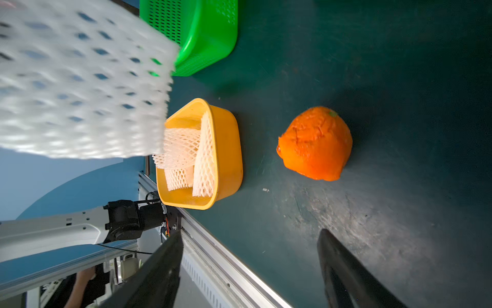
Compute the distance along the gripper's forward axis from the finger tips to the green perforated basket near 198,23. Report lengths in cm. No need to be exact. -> ~21 cm.
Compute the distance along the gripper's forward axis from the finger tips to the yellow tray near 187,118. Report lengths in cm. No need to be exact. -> ~27 cm.
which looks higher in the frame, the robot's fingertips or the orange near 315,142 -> The orange near 315,142.
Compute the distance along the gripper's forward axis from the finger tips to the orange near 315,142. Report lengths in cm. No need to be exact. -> ~7 cm.
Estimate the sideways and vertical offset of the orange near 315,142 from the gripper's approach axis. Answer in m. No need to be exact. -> Right: 0.06 m, up: 0.02 m.
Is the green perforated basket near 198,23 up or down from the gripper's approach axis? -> Up.
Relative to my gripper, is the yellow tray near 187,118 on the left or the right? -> Left.
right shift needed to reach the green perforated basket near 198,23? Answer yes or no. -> No.
